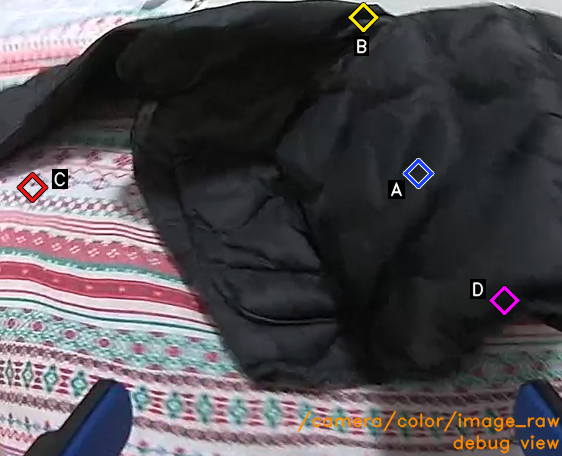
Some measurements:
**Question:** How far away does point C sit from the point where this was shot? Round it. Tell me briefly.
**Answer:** Looks like 32 cm.

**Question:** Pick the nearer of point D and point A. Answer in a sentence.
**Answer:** I'd say point D.

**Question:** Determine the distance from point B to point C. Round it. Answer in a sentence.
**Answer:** The distance is about 27 cm.

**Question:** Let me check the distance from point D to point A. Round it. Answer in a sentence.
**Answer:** I'd say 7 cm.

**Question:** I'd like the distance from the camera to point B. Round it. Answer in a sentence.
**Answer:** The camera is 27 cm from point B.

